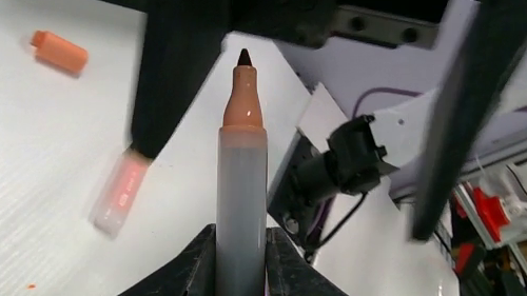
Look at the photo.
1. What's the minimum gripper opening that fits around the orange cap at pixel (57, 51)? Answer in a sentence.
The physical width of the orange cap at pixel (57, 51) comes out to 0.9 in.
